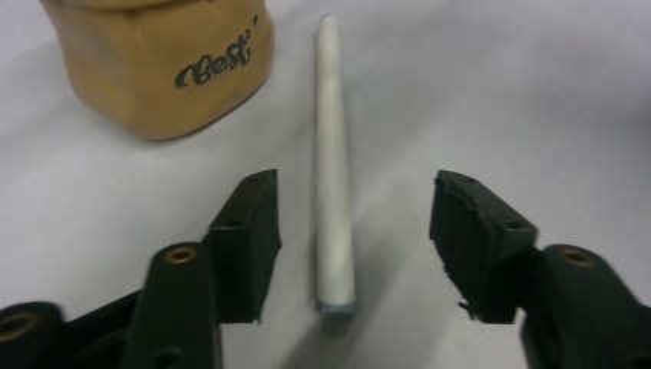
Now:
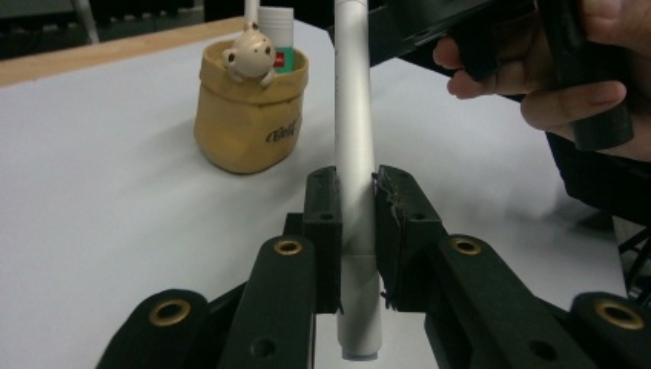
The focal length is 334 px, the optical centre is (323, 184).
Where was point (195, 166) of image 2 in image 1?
[80, 122]
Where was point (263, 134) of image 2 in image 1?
[162, 75]
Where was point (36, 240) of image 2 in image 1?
out of view
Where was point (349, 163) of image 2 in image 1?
moved
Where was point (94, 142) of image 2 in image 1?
out of view
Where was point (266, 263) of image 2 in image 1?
on the gripper
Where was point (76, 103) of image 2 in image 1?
out of view
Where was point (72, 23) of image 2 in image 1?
out of view
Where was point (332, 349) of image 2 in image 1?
out of view
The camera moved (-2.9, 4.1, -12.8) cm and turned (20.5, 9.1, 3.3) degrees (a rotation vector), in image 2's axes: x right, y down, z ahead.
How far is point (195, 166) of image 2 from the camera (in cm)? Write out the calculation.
Same point in image 1: (80, 122)
Lens distortion: small
With the camera's turn undone = (80, 122) rotated by (-20.5, -9.1, -3.3) degrees = (-15, 261)
Shift in x = -15 − 195 = -210 px
Pixels from centre = -15 − 323 = -338 px
Depth = (focal length × move right − pixels from centre × move ahead) / shift = (334 × (-2.9) − (-338) × (-12.8)) / (-210) = (-968.6 − 4326.4) / (-210) = -5295 / (-210) = 25.2 cm
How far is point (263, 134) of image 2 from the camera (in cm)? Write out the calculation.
Same point in image 1: (162, 75)
Lens distortion: small
With the camera's turn undone = (162, 75) rotated by (-20.5, -9.1, -3.3) degrees = (97, 205)
Shift in x = 97 − 263 = -166 px
Pixels from centre = 97 − 323 = -226 px
Depth = (focal length × move right − pixels from centre × move ahead) / shift = (334 × (-2.9) − (-226) × (-12.8)) / (-166) = (-968.6 − 2892.8) / (-166) = -3861.4 / (-166) = 23.3 cm
